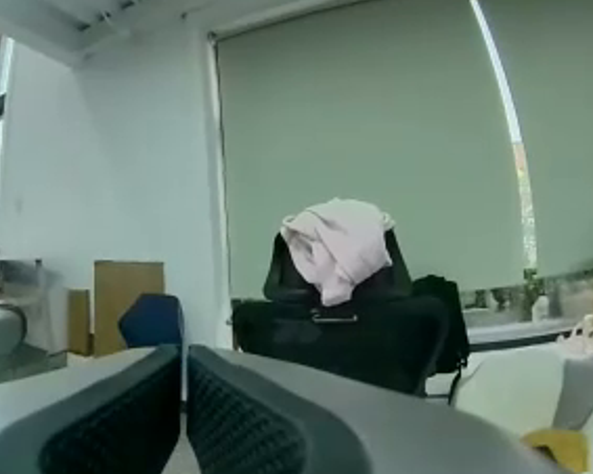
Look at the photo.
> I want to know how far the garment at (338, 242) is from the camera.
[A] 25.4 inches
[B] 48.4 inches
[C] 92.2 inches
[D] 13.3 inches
[A]
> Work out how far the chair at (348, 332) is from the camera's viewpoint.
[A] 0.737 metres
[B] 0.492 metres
[A]
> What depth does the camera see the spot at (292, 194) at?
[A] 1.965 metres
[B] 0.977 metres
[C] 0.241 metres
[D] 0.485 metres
[A]
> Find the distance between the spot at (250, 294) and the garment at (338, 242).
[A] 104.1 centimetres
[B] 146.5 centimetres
[B]
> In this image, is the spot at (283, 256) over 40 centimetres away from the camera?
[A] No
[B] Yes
[B]
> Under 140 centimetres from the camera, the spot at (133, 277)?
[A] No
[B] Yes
[A]
